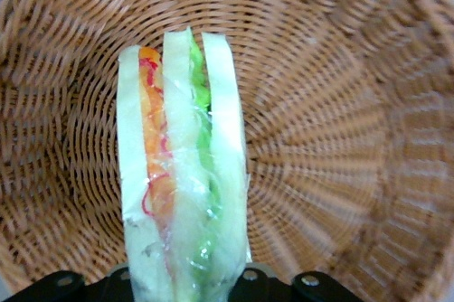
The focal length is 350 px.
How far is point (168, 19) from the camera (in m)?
0.218
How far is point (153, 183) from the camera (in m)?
0.115
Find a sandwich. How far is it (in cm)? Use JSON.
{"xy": [182, 158], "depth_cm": 11.9}
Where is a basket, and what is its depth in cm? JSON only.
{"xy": [349, 94], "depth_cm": 22.1}
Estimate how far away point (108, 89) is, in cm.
22.8
